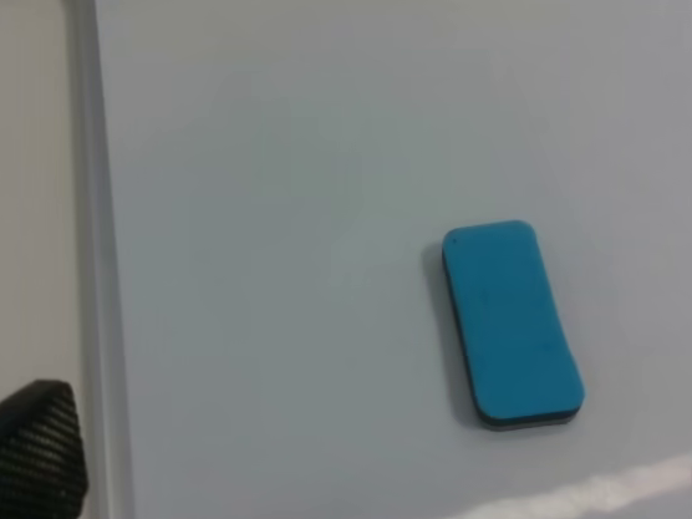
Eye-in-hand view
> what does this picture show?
a blue block with a dark underside, probably a whiteboard eraser, sits on a smooth pale surface with a raised edge on the left and a black ribbed piece in the lower left corner.
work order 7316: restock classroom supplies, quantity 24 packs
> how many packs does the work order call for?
24 packs
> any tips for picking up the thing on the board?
grip it gently across its narrow sides
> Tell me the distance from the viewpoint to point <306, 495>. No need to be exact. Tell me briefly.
From the viewpoint of this photo, point <306, 495> is 0.38m away.
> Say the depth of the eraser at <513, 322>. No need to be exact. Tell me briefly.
From the lens, the eraser at <513, 322> is about 0.39m away.
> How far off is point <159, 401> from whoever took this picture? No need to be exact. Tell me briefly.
Looking through the camera, point <159, 401> is about 0.40m away.
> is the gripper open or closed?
can't tell, only a bit of it shows
